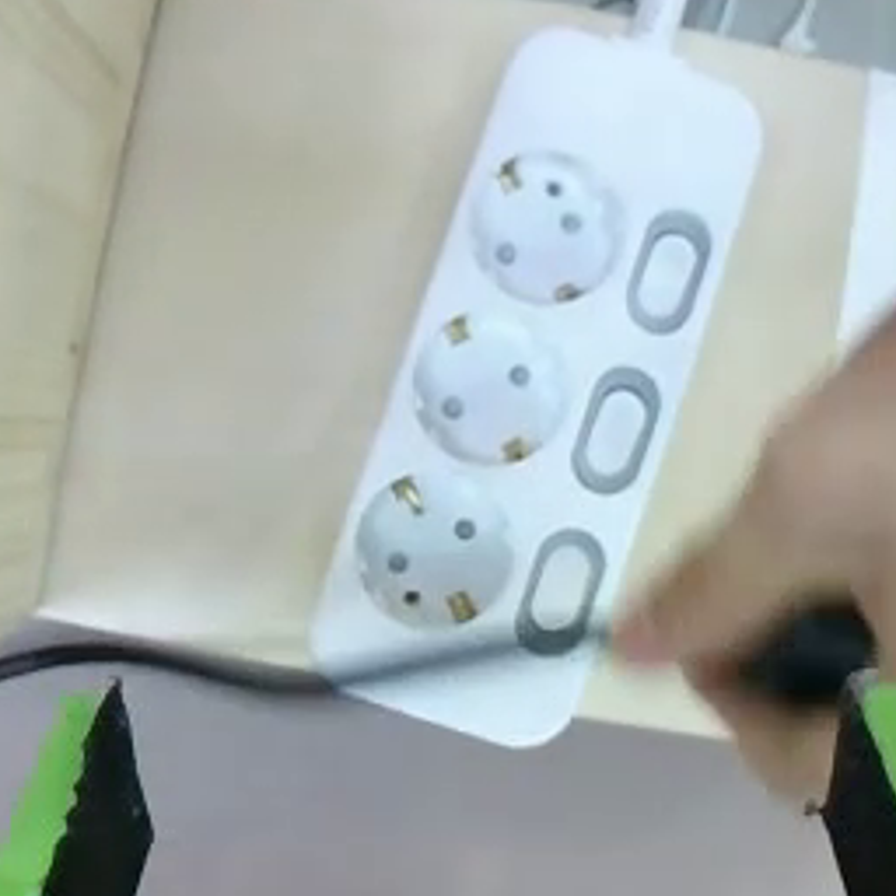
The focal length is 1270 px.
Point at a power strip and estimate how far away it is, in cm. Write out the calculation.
Location: (533, 379)
Edge pixels: (425, 720), (659, 49)
Size in pixels = sqrt((659 - 425)^2 + (720 - 49)^2) = 711 px
Real size: about 17.8 cm
Distance = focal length * real size / size in pixels = 1270 * 17.8 / 711 = 31.8 cm
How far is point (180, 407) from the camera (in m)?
0.342
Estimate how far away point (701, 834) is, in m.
0.395
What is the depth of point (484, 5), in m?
0.354
